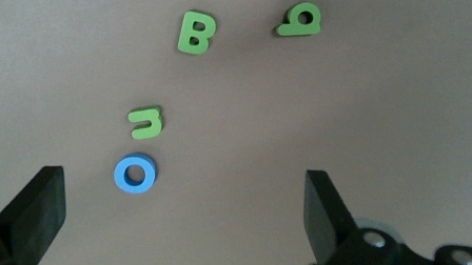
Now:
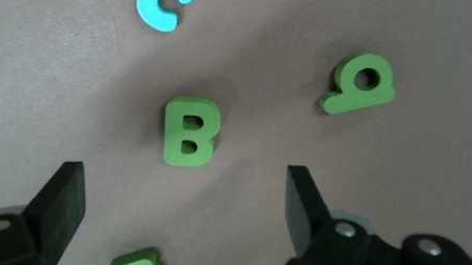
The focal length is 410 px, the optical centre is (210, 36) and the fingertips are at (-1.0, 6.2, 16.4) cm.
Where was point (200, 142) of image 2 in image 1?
[201, 39]
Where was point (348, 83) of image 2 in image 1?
[293, 18]
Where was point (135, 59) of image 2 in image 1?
out of view
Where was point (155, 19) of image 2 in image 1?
out of view
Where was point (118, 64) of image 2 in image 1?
out of view
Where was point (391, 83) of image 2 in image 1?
[319, 22]
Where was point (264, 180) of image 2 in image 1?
[234, 70]
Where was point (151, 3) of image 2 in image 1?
out of view
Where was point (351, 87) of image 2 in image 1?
[295, 21]
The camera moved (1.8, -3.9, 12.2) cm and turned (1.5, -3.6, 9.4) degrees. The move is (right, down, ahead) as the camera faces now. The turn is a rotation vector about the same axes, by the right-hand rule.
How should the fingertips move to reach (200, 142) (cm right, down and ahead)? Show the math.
Match in image 1: (201, 39)
Lens distortion: small
Corrected for the turn = (201, 39) rotated by (-1.5, 3.6, -9.4) degrees = (228, 49)
Shift in y = 49 - 142 = -93 px
Pixels from centre = 49 - 36 = 13 px
Depth = (focal length × move down - pixels from centre × move ahead) / shift = (410 × (-3.9) - 13 × 12.2) / (-93) = (-1599 - 158.6) / (-93) = -1757.6 / (-93) = 18.9 cm
Right of the camera = (x - centre x) × depth / focal length = (200 - 210) × 18.9 / 410 = -0.5 cm
Down from the camera = (y - centre y) × depth / focal length = (142 - 36) × 18.9 / 410 = 4.9 cm
From the fingertips = (right, down, depth) - fingertips = (-0.5, 4.9, 18.9) - (-1.0, 6.2, 16.4) = (0.5, -1.3, 2.5) cm
Is that point where the fingertips would close? no
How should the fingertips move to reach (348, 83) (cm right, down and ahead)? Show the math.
Match in image 1: (293, 18)
Lens distortion: small
Corrected for the turn = (293, 18) rotated by (-1.5, 3.6, -9.4) degrees = (317, 13)
Shift in y = 13 - 83 = -70 px
Pixels from centre = 13 - 36 = -23 px
Depth = (focal length × move down - pixels from centre × move ahead) / shift = (410 × (-3.9) - (-23) × 12.2) / (-70) = (-1599 - (-280.6)) / (-70) = -1318.4 / (-70) = 18.8 cm
Right of the camera = (x - centre x) × depth / focal length = (348 - 210) × 18.8 / 410 = 6.3 cm
Down from the camera = (y - centre y) × depth / focal length = (83 - 36) × 18.8 / 410 = 2.2 cm
From the fingertips = (right, down, depth) - fingertips = (6.3, 2.2, 18.8) - (-1.0, 6.2, 16.4) = (7.3, -4.0, 2.4) cm
Is that point where the fingertips would close? no
